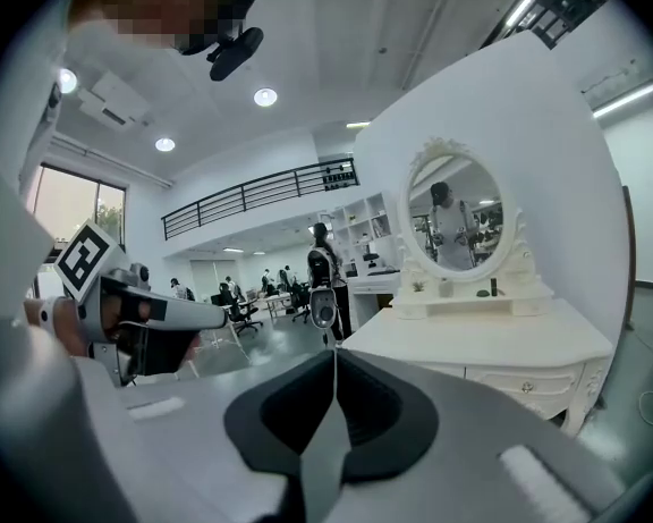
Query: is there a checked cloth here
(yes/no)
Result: no
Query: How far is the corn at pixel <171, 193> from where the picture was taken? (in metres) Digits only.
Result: not in this picture
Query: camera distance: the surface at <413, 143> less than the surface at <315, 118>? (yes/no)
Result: yes
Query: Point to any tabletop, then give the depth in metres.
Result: <483, 344>, 0.41 m
